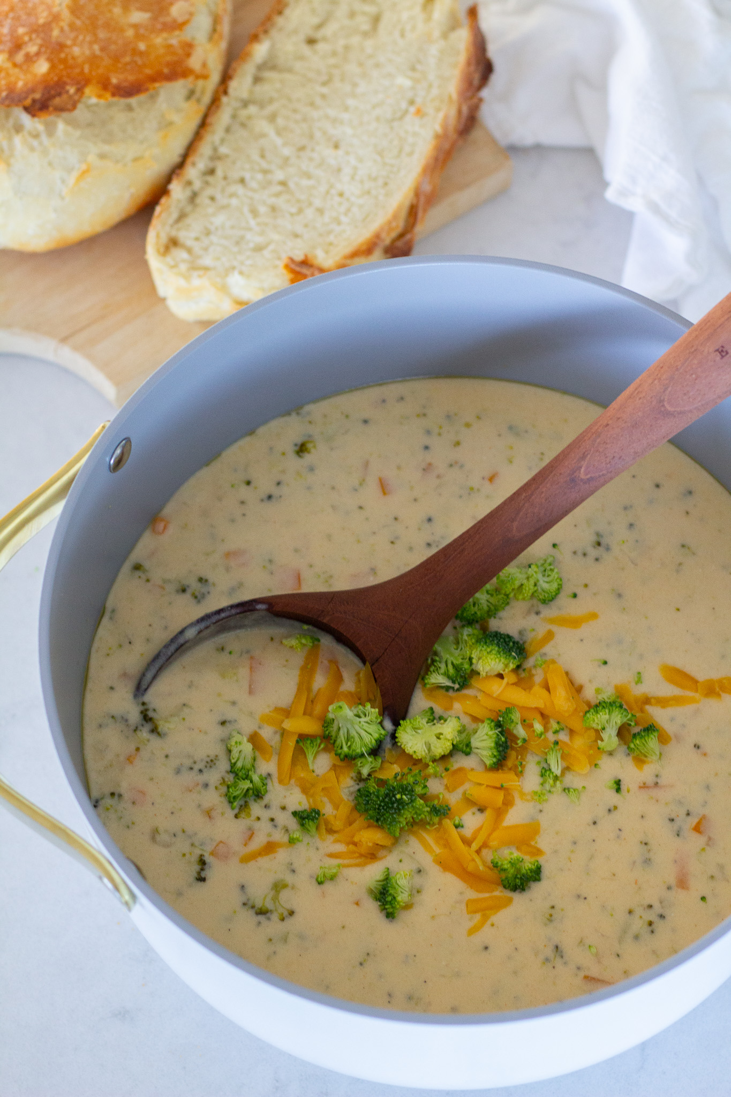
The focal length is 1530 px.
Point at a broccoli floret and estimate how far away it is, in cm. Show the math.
Position in the image: (398, 803)
Edges: (355, 797), (449, 808)
Size in the image = sqrt((449 - 355)^2 + (808 - 797)^2) = 95 px
Actual size: about 3.3 cm
Distance from the camera = focal length * actual size / size in the image = 1530 * 3.3 / 95 = 53.1 cm
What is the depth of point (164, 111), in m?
0.71
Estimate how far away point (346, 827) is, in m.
0.54
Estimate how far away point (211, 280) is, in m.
0.69
